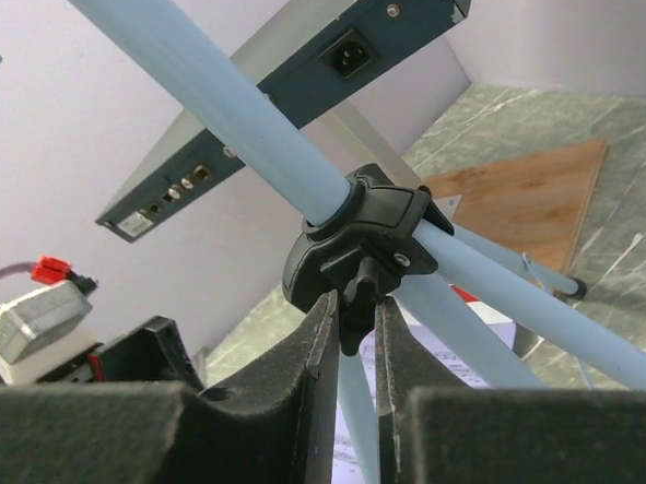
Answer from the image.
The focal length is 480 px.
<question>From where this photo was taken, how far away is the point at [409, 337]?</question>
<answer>Estimated at 10.2 centimetres.</answer>
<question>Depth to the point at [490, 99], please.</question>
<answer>75.3 centimetres or so.</answer>
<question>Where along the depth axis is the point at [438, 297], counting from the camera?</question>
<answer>It's 17.4 centimetres away.</answer>
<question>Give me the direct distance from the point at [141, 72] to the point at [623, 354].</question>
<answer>About 74.3 centimetres.</answer>
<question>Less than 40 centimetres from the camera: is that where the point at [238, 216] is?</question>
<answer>no</answer>
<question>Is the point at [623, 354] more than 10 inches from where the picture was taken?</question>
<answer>no</answer>
